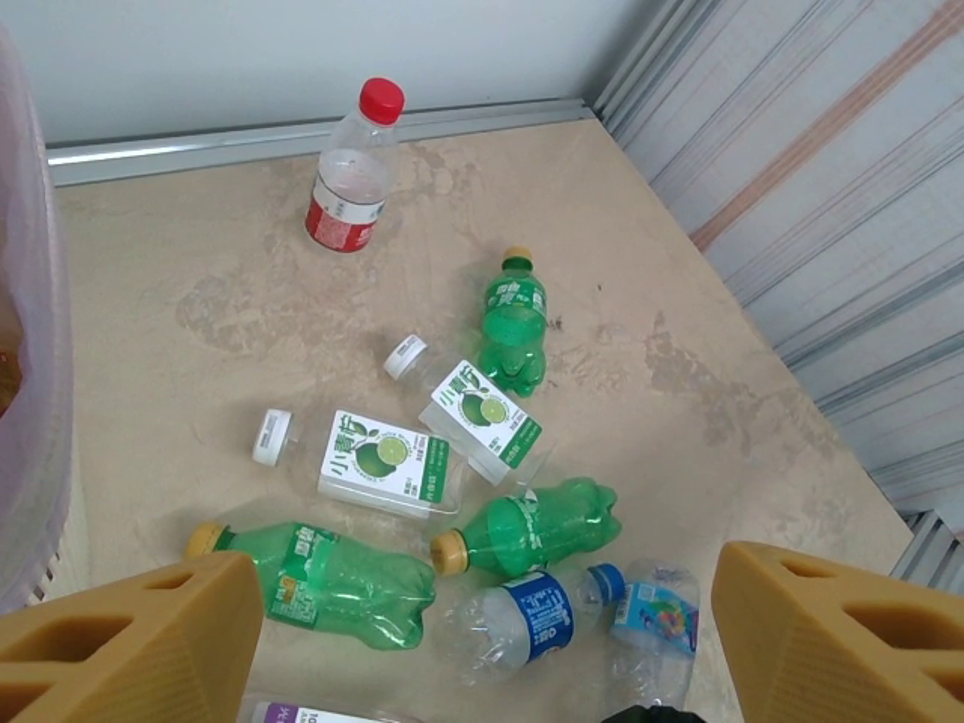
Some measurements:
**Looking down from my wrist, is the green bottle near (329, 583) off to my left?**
Yes.

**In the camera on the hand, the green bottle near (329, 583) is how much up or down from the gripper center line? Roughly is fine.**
Down 22 centimetres.

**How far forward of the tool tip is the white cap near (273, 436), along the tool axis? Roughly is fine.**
28 centimetres.

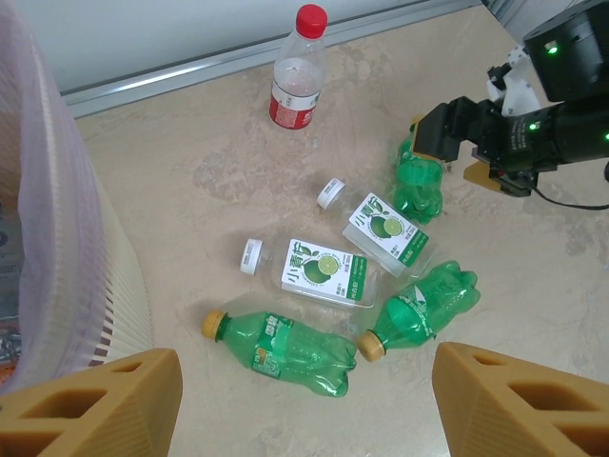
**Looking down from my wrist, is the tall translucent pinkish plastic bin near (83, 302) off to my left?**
Yes.

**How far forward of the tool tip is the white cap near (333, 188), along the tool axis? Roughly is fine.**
37 centimetres.

